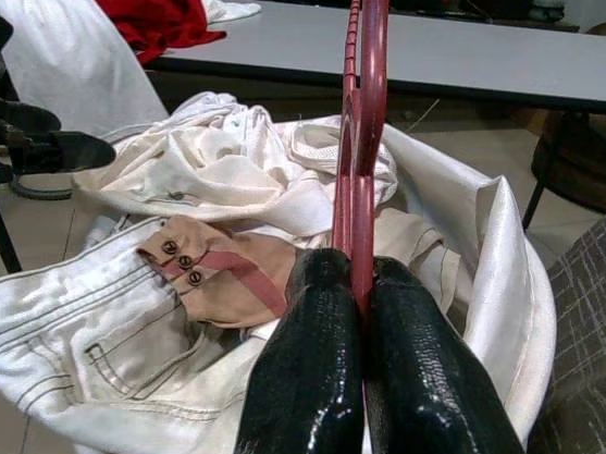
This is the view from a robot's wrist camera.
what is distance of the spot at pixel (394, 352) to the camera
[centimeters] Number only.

6.4

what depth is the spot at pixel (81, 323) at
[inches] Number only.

10.0

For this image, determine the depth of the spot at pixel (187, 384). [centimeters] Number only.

26.4

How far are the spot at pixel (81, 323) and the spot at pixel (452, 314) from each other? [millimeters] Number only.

262

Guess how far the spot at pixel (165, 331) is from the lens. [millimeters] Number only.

289

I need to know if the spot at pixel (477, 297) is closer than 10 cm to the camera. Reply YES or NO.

NO

